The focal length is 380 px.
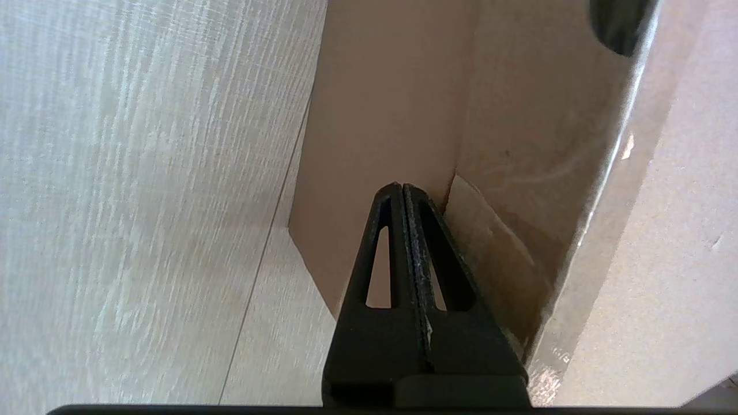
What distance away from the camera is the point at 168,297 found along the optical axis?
25.5cm

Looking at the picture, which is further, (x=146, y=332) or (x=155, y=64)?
(x=146, y=332)

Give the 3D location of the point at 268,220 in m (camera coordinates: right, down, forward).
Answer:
(-0.071, 0.005, 0.264)

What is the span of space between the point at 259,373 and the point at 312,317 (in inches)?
2.71

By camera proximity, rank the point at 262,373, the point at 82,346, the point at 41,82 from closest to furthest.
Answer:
1. the point at 41,82
2. the point at 82,346
3. the point at 262,373

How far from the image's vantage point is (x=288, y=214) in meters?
0.269

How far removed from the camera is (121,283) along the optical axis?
23.6cm

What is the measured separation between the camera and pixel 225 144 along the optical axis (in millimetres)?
223

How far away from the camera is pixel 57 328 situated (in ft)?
0.754

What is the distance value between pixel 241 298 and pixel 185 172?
111mm

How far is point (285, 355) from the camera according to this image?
1.104ft

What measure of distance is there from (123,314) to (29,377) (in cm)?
6.6

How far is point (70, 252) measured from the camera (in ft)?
0.695

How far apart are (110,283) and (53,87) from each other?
121 millimetres

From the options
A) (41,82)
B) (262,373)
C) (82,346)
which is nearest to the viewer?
(41,82)

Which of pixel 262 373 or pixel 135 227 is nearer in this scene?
pixel 135 227

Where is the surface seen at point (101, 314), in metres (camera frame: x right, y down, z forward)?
(-0.173, 0.066, 0.239)

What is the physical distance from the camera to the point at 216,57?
0.196 meters

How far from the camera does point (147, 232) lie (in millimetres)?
226

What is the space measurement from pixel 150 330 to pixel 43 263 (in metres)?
0.081

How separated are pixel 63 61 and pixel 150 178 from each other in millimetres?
67

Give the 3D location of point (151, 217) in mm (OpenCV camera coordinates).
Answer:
(-130, 3, 223)
